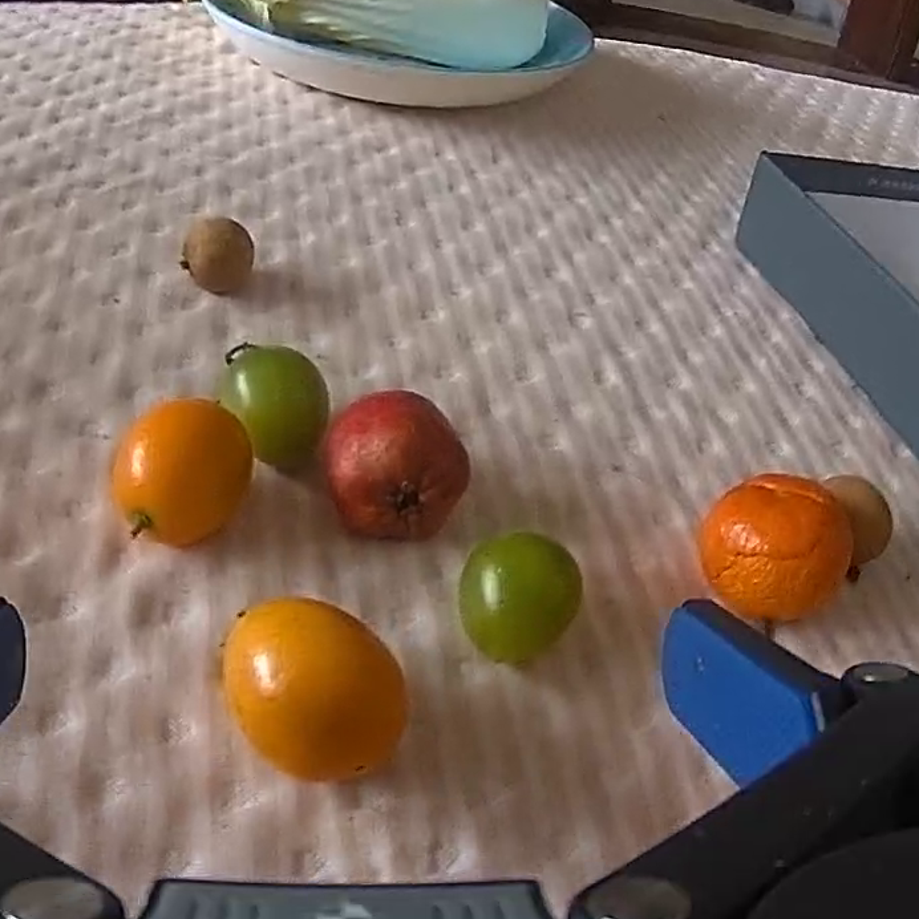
Measured from the camera, the farther of the red fruit near [395, 465] and the orange oval fruit near [312, 688] is the red fruit.
Measured from the camera, the farther of the wrinkled tangerine and the lone brown fruit near [215, 252] is the lone brown fruit.
Measured from the camera, the farther of the green fruit near [518, 598] and the blue plate is the blue plate.
The width of the green fruit near [518, 598] is 27 mm.
The image puts the small brown fruit near [863, 518] at a depth of 233 mm.
From the small brown fruit near [863, 518] to the lone brown fruit near [215, 252] it is 203 mm.
